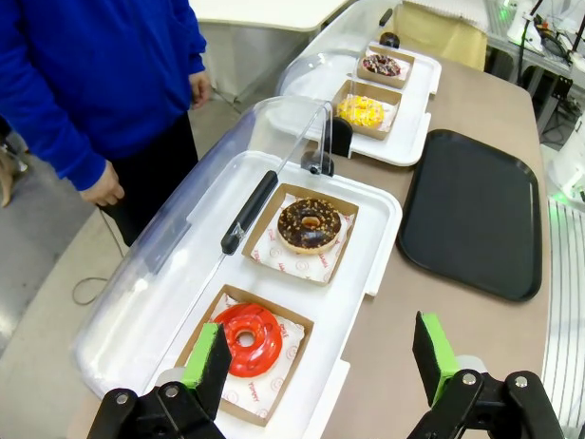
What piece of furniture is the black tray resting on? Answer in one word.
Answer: Table
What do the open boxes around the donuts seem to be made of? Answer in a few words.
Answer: Brown cardboard
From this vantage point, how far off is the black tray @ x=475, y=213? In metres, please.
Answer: 0.550 m
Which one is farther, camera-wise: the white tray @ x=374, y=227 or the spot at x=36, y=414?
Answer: the spot at x=36, y=414
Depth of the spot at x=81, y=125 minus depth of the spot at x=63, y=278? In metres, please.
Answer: -0.849 m
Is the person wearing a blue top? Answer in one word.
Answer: Yes
